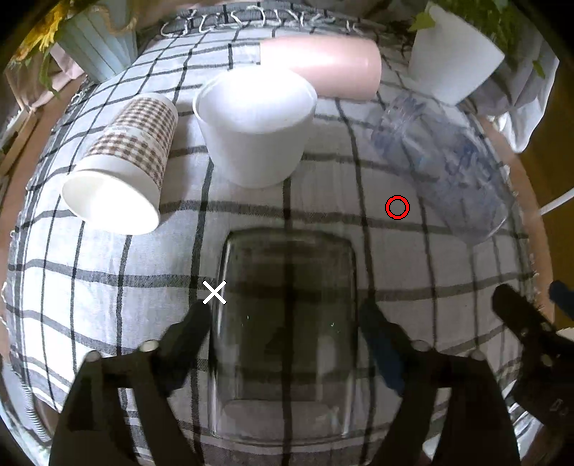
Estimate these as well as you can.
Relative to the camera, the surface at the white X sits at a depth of 129 millimeters.
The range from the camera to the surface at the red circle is 157 millimeters.
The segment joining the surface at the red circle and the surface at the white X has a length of 148 millimeters.
